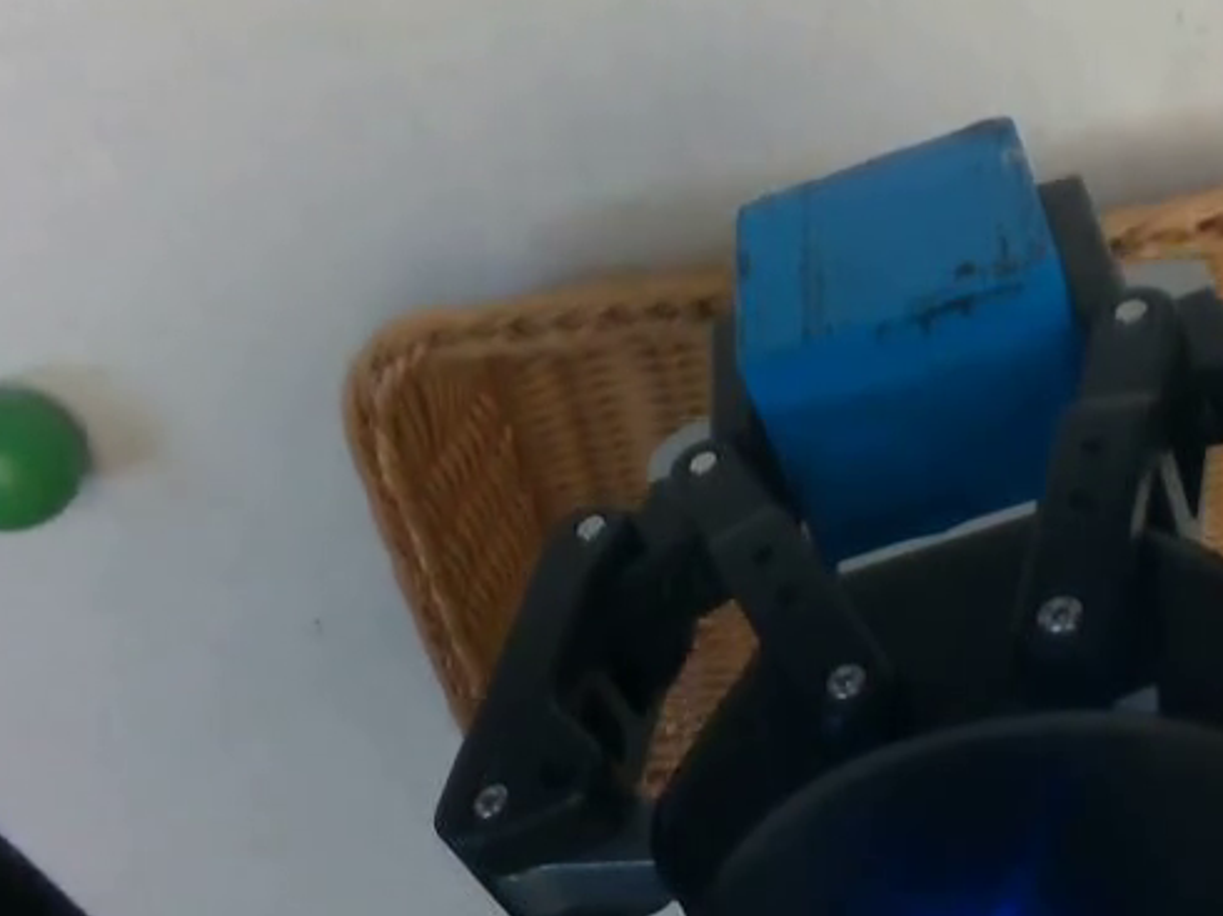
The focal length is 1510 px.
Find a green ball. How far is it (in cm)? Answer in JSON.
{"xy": [8, 450], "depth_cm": 45.0}
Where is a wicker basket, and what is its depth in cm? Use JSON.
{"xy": [502, 418], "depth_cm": 46.2}
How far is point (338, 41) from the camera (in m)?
0.403
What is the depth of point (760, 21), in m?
0.397
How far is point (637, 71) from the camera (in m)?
0.407
